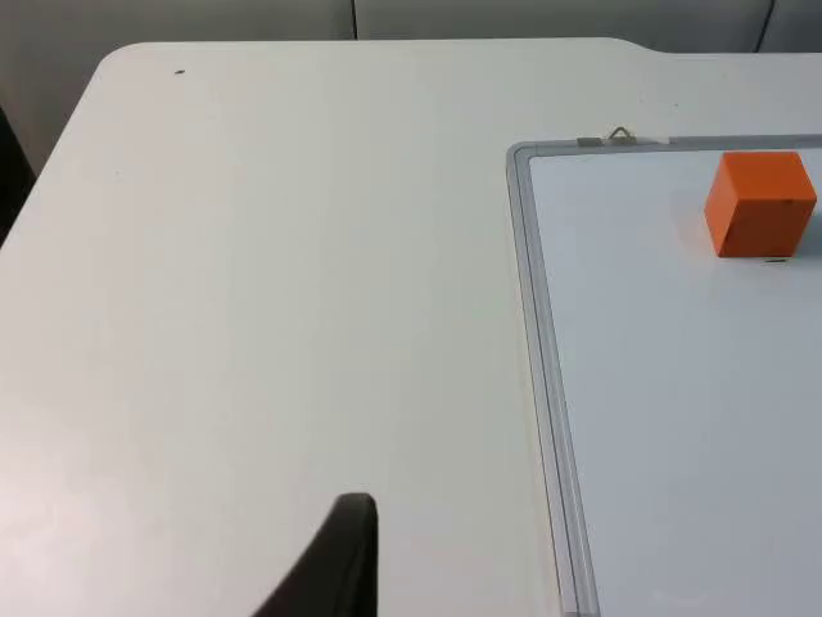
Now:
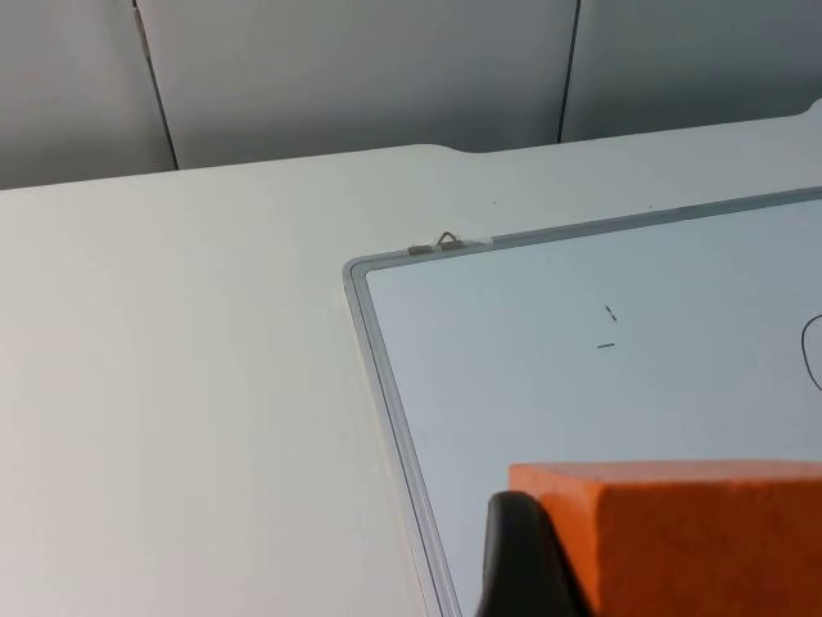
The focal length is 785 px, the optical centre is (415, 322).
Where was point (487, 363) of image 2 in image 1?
[644, 264]
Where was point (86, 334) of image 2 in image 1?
[255, 184]
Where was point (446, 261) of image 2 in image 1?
[615, 156]
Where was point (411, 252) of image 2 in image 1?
[580, 143]
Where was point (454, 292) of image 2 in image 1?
[619, 189]
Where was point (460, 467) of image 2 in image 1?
[600, 360]
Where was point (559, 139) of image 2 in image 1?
[758, 48]
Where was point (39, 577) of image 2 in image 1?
[193, 391]
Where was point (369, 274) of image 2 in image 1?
[533, 160]
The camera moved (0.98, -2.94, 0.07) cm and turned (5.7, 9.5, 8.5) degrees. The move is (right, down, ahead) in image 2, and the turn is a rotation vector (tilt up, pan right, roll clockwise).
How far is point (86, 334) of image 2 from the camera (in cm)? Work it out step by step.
Match in image 1: (255, 184)
Lens distortion: small
Corrected for the turn = (255, 184) rotated by (-5.7, -9.5, -8.5) degrees = (102, 294)
Parallax in y = 294 - 334 = -40 px
Pixels from centre = 294 - 322 = -28 px
Depth = (focal length · move down - pixels from centre · move ahead) / parallax = (785 · (-2.94) - (-28) · 0.07) / (-40) = (-2307.9 - (-1.96)) / (-40) = -2305.94 / (-40) = 57.6 cm
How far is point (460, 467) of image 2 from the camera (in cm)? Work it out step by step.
Match in image 1: (600, 360)
Lens distortion: small
Corrected for the turn = (600, 360) rotated by (-5.7, -9.5, -8.5) degrees = (477, 419)
Parallax in y = 419 - 467 = -48 px
Pixels from centre = 419 - 322 = 97 px
Depth = (focal length · move down - pixels from centre · move ahead) / parallax = (785 · (-2.94) - 97 · 0.07) / (-48) = (-2307.9 - 6.79) / (-48) = -2314.69 / (-48) = 48.2 cm
